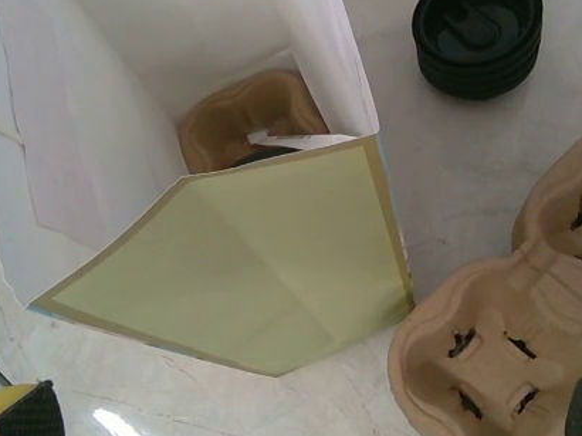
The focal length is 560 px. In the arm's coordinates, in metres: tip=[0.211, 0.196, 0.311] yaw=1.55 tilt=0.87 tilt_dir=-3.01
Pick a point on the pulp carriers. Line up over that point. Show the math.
Pulp carriers: pixel (567, 313)
Going straight down, the gripper lands at: (392, 429)
Error right in the image ≈ 0.097 m
Error up in the image ≈ 0.054 m
Image right, in the arm's axes = (cos(yaw), sin(yaw)) = (cos(1.55), sin(1.55)) = (0.021, 1.000)
Image up, in the arm's axes = (-sin(yaw), cos(yaw)) = (-1.000, 0.021)
Move = error right × image right + error up × image up = 0.097 × (0.021, 1.000) + 0.054 × (-1.000, 0.021) = (-0.052, 0.098) m
Target = tip + move = (0.211, 0.196) + (-0.052, 0.098) = (0.159, 0.294) m
Distance to move = √((-0.052)² + 0.098²) = 0.111 m
Already lined up (within 0.02 m)? 0.111 ≥ 0.02, so no
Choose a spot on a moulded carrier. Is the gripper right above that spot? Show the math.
Moulded carrier: pixel (247, 120)
Going straight down, the gripper lands at: (392, 429)
Error right in the image ≈ -0.100 m
Error up in the image ≈ 0.233 m
Image right, in the arm's axes = (cos(yaw), sin(yaw)) = (cos(1.55), sin(1.55)) = (0.021, 1.000)
Image up, in the arm's axes = (-sin(yaw), cos(yaw)) = (-1.000, 0.021)
Move = error right × image right + error up × image up = -0.100 × (0.021, 1.000) + 0.233 × (-1.000, 0.021) = (-0.235, -0.095) m
Target = tip + move = (0.211, 0.196) + (-0.235, -0.095) = (-0.024, 0.101) m
Distance to move = √((-0.235)² + (-0.095)²) = 0.253 m
Lined up (within 0.02 m)? 0.253 ≥ 0.02, so no
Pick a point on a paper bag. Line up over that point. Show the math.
Paper bag: pixel (142, 71)
Going straight down, the gripper lands at: (392, 429)
Error right in the image ≈ -0.150 m
Error up in the image ≈ 0.228 m
Image right, in the arm's axes = (cos(yaw), sin(yaw)) = (cos(1.55), sin(1.55)) = (0.021, 1.000)
Image up, in the arm's axes = (-sin(yaw), cos(yaw)) = (-1.000, 0.021)
Move = error right × image right + error up × image up = -0.150 × (0.021, 1.000) + 0.228 × (-1.000, 0.021) = (-0.231, -0.145) m
Target = tip + move = (0.211, 0.196) + (-0.231, -0.145) = (-0.020, 0.051) m
Distance to move = √((-0.231)² + (-0.145)²) = 0.273 m
Already lined up (within 0.02 m)? 0.273 ≥ 0.02, so no
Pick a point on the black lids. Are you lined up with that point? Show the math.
Black lids: pixel (477, 31)
Going straight down, the gripper lands at: (392, 429)
Error right in the image ≈ 0.082 m
Error up in the image ≈ 0.271 m
Image right, in the arm's axes = (cos(yaw), sin(yaw)) = (cos(1.55), sin(1.55)) = (0.021, 1.000)
Image up, in the arm's axes = (-sin(yaw), cos(yaw)) = (-1.000, 0.021)
Move = error right × image right + error up × image up = 0.082 × (0.021, 1.000) + 0.271 × (-1.000, 0.021) = (-0.269, 0.088) m
Target = tip + move = (0.211, 0.196) + (-0.269, 0.088) = (-0.058, 0.284) m
Distance to move = √((-0.269)² + 0.088²) = 0.283 m
Lined up (within 0.02 m)? 0.283 ≥ 0.02, so no
